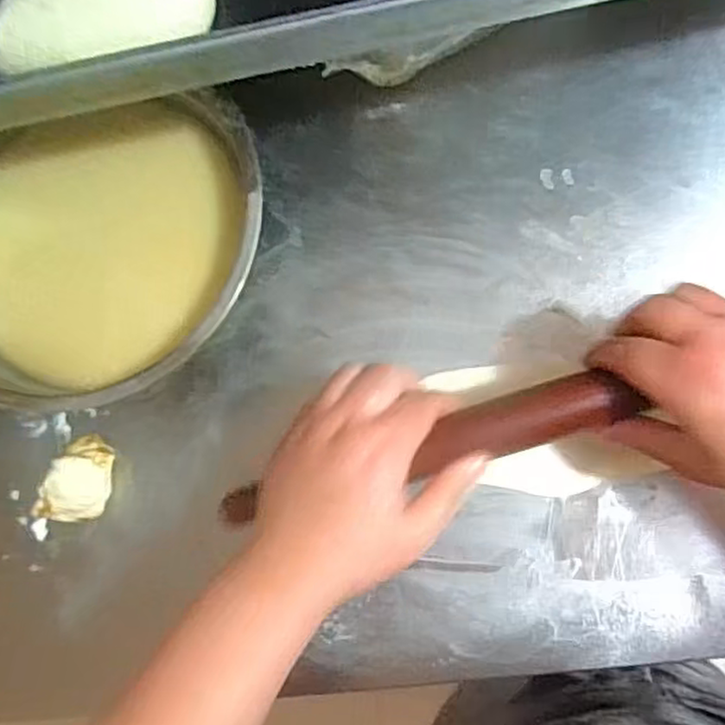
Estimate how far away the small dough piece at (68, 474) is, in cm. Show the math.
Edges: (77, 438), (77, 524)
Real size ≈ 5.4 cm
Apparent size = 524 − 438 = 86 px
Focal length ≈ 680 px
Distance = focal length × real size ÷ apparent size = 680 × 5.4 ÷ 86 = 42.7 cm
